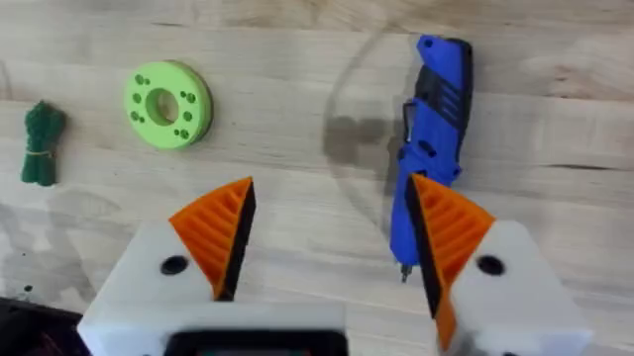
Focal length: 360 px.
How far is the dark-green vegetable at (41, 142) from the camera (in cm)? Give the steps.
True size ≈ 9.7 cm
Opposite edges: (34, 183), (48, 103)
Size in the image = √((48 − 34)² + (183 − 103)²) = 81 px
Depth = focal length × true size / size in the image = 360 × 9.7 / 81 = 43.1 cm
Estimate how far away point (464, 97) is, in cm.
29.6
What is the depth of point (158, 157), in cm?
40.7
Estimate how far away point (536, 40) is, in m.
0.30
